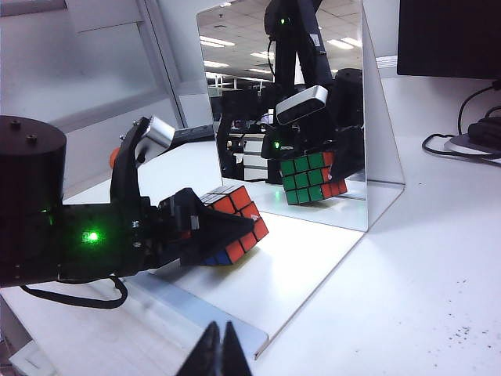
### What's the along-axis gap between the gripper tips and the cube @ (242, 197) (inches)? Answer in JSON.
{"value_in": 8.6}

